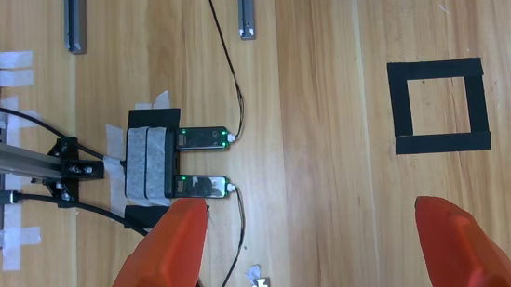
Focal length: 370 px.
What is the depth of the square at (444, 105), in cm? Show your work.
Physical size ≈ 10.0 cm
Opposite edges: (393, 109), (484, 103)
Size in the image = √((484 - 393)² + (109 - 103)²) = 91 px
Depth = focal length · physical size / size in the image = 370 · 10.0 / 91 = 40.7 cm
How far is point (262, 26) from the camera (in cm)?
40.1
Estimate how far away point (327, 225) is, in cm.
38.1
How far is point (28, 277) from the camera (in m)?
0.38
